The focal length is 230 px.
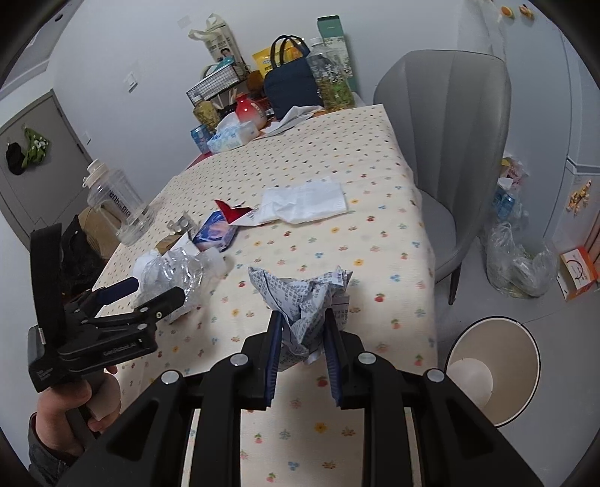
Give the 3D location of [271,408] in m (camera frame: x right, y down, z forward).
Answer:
(-0.020, 0.104, 0.132)

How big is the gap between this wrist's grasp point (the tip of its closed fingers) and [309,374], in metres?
0.045

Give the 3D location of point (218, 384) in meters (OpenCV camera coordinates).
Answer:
(-0.026, 0.040, 0.062)

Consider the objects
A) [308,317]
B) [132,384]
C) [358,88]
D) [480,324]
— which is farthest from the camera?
[358,88]

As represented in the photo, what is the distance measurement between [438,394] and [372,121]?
0.494m

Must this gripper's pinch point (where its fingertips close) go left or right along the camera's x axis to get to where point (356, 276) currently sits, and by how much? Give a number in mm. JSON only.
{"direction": "right", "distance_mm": 44}

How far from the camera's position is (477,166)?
1.151 ft

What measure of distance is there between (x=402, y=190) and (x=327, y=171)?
0.122 metres

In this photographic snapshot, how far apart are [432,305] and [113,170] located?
24.34 inches

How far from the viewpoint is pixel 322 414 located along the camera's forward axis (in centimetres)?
12.0

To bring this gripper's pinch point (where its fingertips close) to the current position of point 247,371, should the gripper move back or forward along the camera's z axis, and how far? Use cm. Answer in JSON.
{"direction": "back", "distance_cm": 5.7}

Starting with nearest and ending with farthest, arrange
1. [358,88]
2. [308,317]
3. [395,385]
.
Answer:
[395,385], [308,317], [358,88]

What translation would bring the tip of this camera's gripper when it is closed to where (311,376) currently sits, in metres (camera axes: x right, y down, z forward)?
(0.007, 0.044, 0.011)

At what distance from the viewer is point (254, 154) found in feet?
1.606

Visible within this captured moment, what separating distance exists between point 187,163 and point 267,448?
1394mm

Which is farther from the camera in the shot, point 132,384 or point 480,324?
point 480,324

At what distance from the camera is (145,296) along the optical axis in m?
0.209

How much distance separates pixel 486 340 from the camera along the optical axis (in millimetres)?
401

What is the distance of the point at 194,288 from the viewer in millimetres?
209

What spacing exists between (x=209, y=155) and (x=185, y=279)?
0.660 meters

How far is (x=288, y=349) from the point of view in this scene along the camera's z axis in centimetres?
11.6

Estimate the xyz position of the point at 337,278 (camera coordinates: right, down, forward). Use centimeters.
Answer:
(2.0, 1.1, 11.9)

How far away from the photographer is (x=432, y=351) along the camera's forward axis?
125 millimetres

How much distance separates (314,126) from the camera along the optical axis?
48.3cm

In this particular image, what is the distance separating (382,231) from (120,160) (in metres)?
1.782

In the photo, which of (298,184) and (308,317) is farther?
(298,184)
